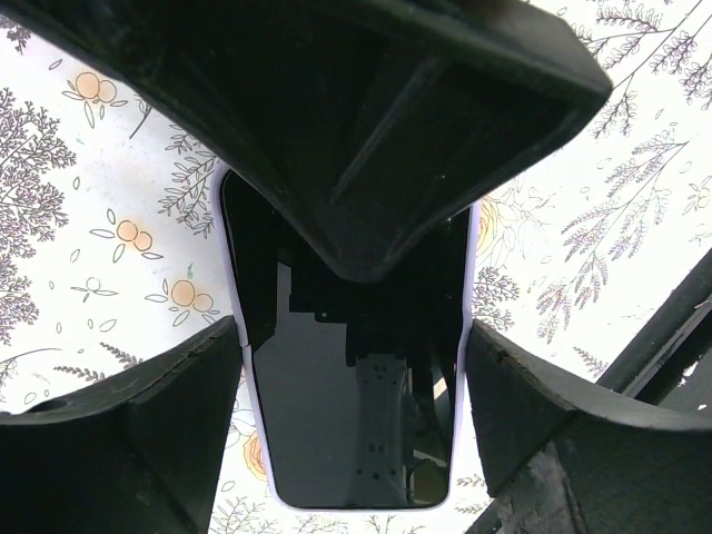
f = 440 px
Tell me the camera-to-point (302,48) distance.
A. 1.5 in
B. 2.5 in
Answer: B. 2.5 in
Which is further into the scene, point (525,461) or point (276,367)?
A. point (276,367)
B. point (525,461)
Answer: A. point (276,367)
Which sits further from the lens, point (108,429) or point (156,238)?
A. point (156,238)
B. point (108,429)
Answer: A. point (156,238)
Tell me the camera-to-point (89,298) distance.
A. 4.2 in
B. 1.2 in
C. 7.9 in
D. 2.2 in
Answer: C. 7.9 in
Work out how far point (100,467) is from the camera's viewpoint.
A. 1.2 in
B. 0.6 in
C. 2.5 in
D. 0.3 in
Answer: C. 2.5 in
